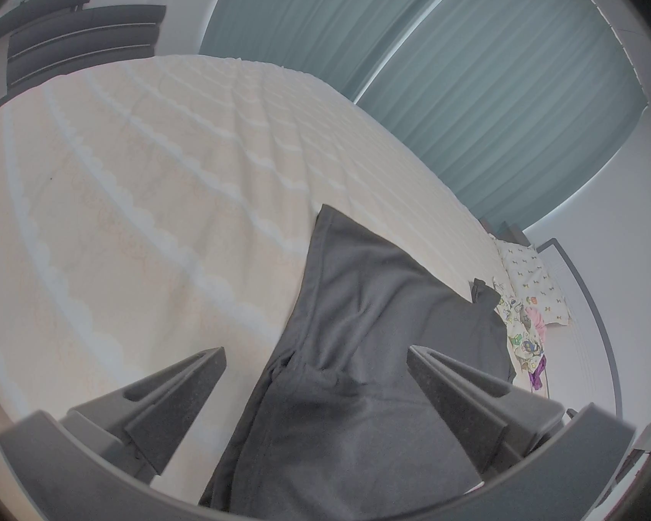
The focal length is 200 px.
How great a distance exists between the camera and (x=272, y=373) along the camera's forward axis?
0.113m

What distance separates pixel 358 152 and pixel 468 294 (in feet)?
1.379

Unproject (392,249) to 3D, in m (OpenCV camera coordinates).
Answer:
(0.088, -0.015, 0.257)

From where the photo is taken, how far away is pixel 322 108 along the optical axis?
0.511 meters

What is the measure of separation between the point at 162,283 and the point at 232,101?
33.7 cm

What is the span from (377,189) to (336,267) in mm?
252

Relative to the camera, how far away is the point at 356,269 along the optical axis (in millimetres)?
200

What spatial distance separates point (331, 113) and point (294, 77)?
0.336m

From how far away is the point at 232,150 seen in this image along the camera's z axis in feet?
0.657

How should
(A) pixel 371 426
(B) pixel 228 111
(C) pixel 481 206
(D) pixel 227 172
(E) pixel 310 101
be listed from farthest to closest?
(C) pixel 481 206 → (E) pixel 310 101 → (B) pixel 228 111 → (D) pixel 227 172 → (A) pixel 371 426

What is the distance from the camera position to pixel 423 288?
0.271 m

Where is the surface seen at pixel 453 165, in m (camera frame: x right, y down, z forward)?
(0.998, -0.719, 1.289)

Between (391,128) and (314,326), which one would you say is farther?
(391,128)

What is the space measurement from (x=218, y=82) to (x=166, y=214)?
376 mm

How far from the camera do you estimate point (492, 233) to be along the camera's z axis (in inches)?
53.53

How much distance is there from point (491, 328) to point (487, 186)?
1501 millimetres

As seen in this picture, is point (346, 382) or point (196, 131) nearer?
point (346, 382)

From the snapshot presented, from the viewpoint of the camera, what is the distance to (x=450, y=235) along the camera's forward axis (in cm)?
53.4

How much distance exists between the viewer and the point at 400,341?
188 millimetres

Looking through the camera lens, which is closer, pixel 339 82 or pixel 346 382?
pixel 346 382

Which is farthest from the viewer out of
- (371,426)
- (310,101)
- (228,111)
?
(310,101)

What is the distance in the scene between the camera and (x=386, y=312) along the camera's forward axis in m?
0.197

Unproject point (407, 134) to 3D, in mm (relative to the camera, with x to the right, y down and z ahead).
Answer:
(611, -919, 1250)
